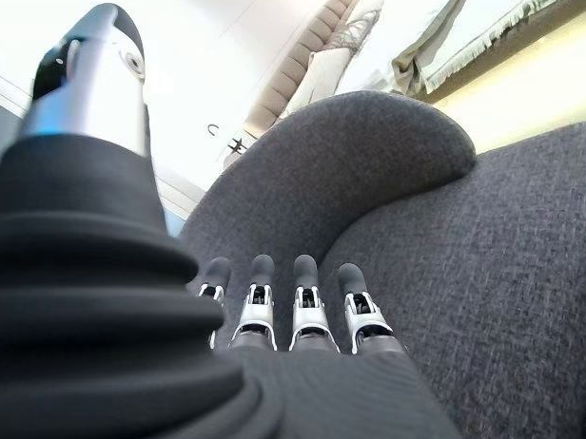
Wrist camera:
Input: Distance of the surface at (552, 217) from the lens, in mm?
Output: Maybe 425 millimeters.
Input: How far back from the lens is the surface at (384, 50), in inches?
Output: Somewhere near 56.1 inches.
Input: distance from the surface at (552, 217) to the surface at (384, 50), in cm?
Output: They're about 129.2 centimeters apart.
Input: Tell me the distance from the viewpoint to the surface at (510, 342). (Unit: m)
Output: Its depth is about 0.373 meters.
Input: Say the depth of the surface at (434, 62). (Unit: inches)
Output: That's 51.4 inches.
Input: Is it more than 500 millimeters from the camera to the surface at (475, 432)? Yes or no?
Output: no
